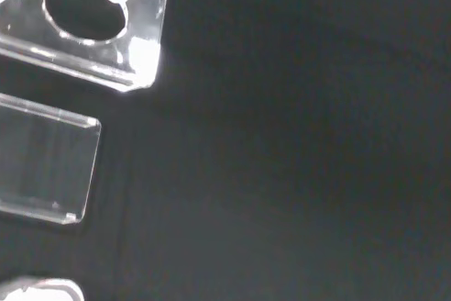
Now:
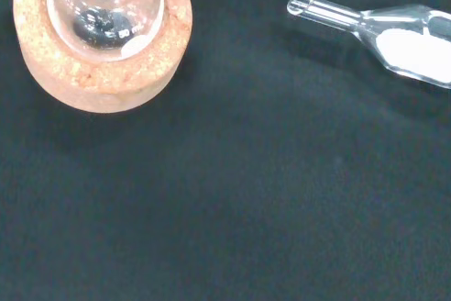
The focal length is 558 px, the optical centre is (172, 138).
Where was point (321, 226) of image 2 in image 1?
out of view
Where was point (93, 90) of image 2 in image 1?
out of view
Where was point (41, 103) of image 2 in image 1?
out of view
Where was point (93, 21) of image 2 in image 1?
out of view
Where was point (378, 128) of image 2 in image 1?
out of view
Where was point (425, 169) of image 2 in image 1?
out of view
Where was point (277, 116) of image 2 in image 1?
out of view
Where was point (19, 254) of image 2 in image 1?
out of view
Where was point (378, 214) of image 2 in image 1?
out of view
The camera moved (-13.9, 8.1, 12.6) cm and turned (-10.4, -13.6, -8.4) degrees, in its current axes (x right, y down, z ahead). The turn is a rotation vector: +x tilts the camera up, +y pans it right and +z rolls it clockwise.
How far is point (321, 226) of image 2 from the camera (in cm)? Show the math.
Match in image 1: out of view, so can't triangulate
Estimated depth ≈ 27.1 cm
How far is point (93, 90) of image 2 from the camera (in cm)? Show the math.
Match in image 1: out of view, so can't triangulate
Estimated depth ≈ 23.9 cm
